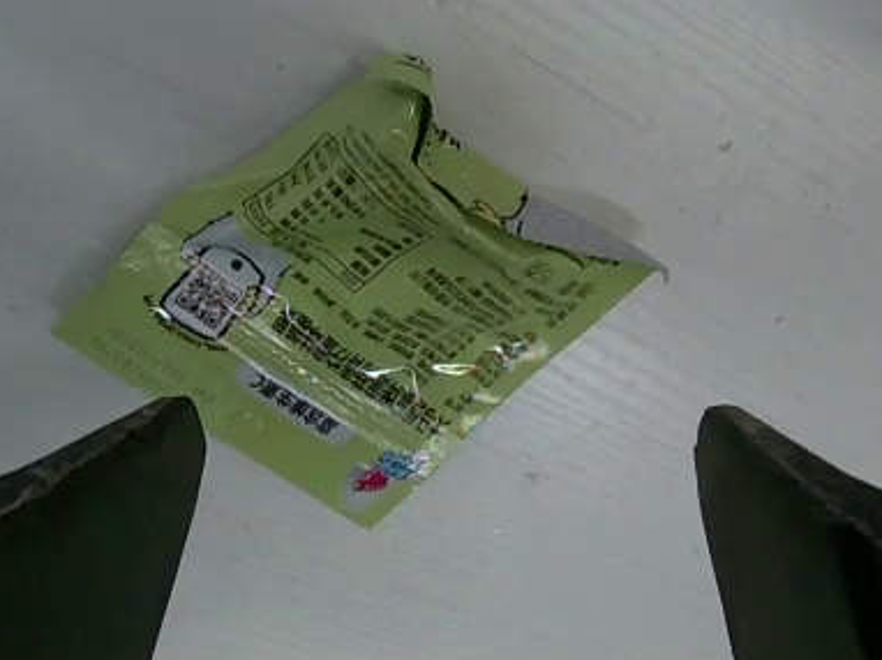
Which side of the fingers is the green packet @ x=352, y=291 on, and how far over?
left: 0.9 inches
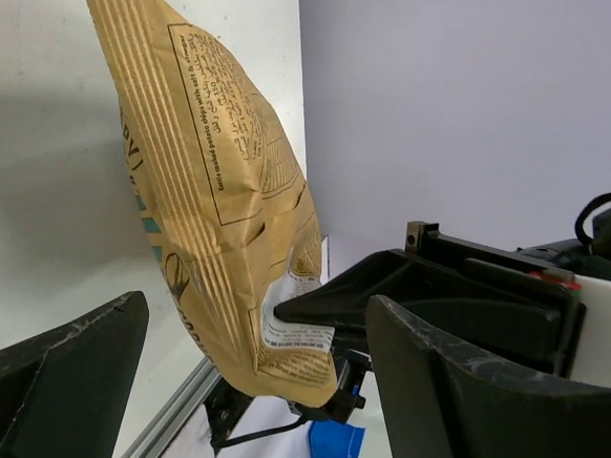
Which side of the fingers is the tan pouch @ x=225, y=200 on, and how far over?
left: 0.4 inches
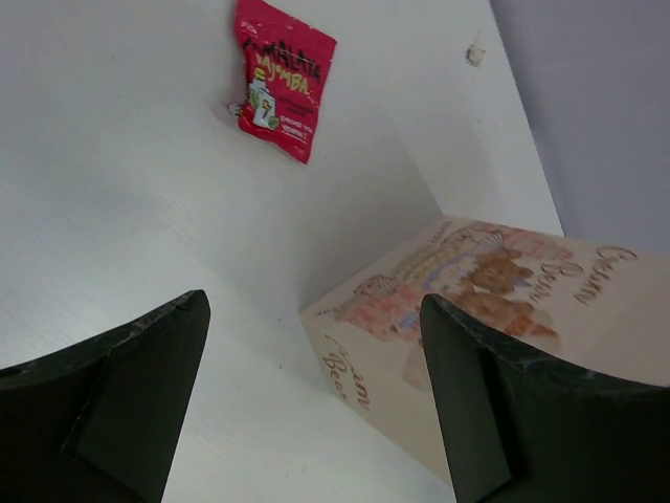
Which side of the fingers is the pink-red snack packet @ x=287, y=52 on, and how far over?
left: 1.1 inches
